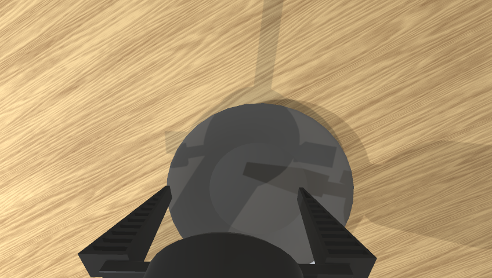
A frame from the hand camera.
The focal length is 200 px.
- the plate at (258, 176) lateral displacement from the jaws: 2.2cm to the right
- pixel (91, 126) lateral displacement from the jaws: 15.6cm to the left
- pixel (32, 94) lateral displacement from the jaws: 21.6cm to the left
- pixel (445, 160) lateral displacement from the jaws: 21.7cm to the right
